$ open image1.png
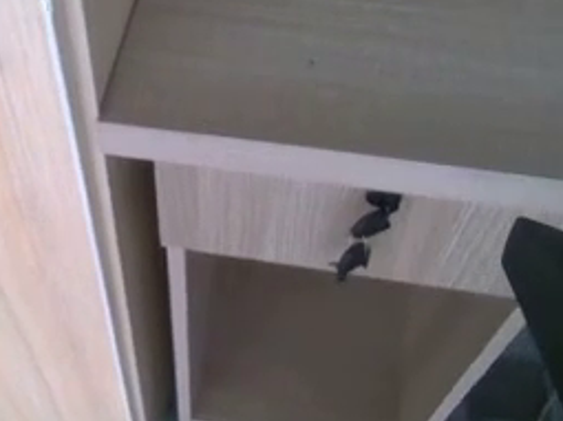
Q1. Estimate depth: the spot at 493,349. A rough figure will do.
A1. 67 cm

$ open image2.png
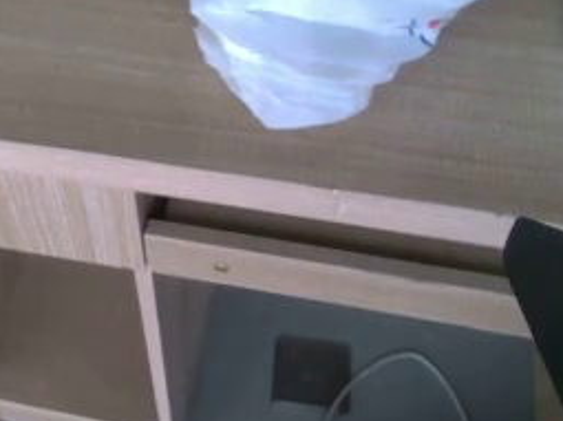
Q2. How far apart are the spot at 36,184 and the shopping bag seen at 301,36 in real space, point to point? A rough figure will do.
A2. 21 cm

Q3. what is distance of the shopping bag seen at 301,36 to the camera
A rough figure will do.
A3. 38 cm

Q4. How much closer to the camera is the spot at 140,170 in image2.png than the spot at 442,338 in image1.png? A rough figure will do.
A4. 41 cm

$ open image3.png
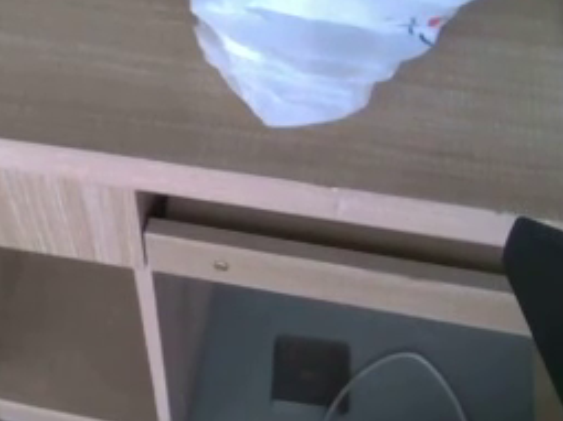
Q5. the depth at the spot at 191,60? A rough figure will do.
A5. 47 cm

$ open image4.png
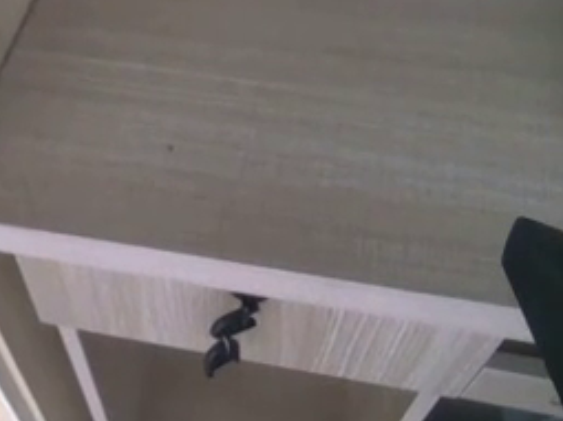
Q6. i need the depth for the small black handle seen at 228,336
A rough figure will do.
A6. 42 cm

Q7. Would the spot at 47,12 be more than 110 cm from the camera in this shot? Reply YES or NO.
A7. NO

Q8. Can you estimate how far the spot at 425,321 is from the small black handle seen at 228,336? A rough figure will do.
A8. 11 cm

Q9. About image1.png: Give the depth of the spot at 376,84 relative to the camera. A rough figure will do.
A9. 46 cm

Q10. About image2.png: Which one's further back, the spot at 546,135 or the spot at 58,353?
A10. the spot at 58,353

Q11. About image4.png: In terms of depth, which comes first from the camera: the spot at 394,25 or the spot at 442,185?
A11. the spot at 442,185

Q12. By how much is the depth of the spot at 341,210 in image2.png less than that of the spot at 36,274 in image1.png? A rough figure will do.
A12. 11 cm

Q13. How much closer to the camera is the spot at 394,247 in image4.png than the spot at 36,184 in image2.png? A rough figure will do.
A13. 7 cm

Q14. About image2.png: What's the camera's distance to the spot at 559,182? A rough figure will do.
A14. 43 cm

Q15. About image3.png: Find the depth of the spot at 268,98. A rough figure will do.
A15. 40 cm

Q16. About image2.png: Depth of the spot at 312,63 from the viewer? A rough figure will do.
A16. 39 cm

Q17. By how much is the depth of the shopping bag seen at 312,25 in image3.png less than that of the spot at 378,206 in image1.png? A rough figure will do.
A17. 10 cm

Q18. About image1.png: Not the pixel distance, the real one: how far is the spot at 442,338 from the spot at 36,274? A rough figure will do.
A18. 47 cm

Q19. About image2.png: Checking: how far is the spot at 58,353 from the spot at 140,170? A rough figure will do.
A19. 64 cm

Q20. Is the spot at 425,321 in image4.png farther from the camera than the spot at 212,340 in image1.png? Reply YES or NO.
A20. NO

